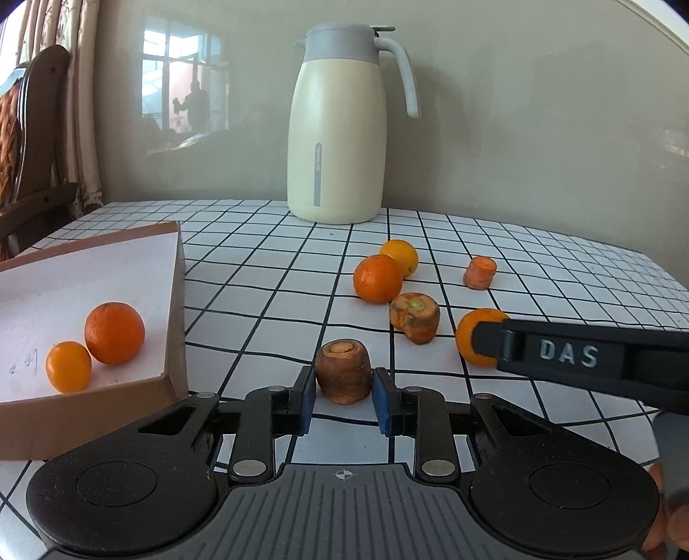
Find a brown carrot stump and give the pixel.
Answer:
(343, 373)

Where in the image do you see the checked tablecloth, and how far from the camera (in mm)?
[267, 302], 249 mm

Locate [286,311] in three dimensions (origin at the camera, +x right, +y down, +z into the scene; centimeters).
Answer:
(-4.3, 1.0, 23.9)

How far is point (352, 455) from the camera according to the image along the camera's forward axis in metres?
0.14

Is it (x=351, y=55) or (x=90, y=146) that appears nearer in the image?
(x=351, y=55)

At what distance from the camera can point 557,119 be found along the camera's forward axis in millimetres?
403

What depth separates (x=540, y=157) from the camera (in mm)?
444

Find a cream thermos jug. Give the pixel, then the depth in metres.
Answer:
[340, 129], 0.348 metres

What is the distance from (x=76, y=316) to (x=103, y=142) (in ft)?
1.83

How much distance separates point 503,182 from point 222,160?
0.49 metres

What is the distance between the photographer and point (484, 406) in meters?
0.09

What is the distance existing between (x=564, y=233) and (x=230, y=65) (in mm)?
683

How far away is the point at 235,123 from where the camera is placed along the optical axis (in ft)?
1.57

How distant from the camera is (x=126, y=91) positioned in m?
0.44

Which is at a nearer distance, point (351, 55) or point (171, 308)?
point (171, 308)

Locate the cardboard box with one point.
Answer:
[177, 302]

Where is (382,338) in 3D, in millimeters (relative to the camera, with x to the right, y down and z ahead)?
(26, 27, 216)

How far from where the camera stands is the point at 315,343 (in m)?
0.21

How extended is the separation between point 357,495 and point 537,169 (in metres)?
0.58

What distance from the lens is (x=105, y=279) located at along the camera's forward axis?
25.2 cm

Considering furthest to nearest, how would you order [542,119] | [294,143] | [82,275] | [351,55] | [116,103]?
1. [116,103]
2. [542,119]
3. [294,143]
4. [351,55]
5. [82,275]
